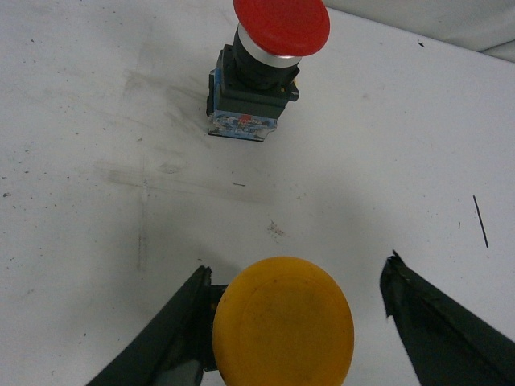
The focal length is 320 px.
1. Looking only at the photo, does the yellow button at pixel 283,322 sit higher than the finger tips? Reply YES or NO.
NO
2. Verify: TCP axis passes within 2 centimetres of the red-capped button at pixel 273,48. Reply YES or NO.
NO
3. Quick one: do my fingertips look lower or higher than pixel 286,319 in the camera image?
Higher
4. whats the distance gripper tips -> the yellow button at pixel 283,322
About 2.5 centimetres
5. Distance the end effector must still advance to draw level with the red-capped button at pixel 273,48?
About 5.0 centimetres
